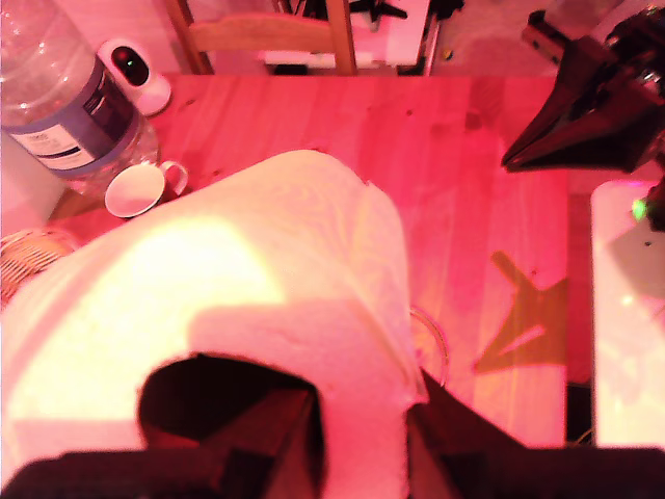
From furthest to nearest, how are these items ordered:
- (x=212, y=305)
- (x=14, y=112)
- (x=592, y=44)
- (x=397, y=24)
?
(x=397, y=24)
(x=14, y=112)
(x=592, y=44)
(x=212, y=305)

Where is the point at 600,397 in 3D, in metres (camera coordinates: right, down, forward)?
(0.256, 0.140, 0.464)

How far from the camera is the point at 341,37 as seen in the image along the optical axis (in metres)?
0.79

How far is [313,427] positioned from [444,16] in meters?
1.76

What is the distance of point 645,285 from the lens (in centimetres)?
50.6

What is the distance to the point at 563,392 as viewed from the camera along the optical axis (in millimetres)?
477

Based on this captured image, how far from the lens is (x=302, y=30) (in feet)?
2.70

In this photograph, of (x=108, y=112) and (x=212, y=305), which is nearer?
(x=212, y=305)

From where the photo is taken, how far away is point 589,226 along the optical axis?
1.821 feet

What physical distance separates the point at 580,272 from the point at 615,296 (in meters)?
0.04

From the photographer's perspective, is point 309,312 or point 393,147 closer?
point 309,312

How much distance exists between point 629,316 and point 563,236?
0.370ft

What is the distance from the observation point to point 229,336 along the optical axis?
9.6cm

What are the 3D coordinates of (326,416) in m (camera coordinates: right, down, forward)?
(-0.003, 0.035, 0.102)

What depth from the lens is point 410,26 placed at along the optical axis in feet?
4.35

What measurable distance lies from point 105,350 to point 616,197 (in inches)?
23.74

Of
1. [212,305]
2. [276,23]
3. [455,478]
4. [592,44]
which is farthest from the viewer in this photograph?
[276,23]

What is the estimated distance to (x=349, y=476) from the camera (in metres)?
0.11

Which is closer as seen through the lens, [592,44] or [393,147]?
[592,44]

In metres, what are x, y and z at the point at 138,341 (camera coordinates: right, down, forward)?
(-0.041, 0.017, 0.095)

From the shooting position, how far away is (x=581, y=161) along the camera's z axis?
29.8 cm

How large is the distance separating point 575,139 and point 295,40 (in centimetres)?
68.0

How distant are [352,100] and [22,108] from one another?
0.43 m
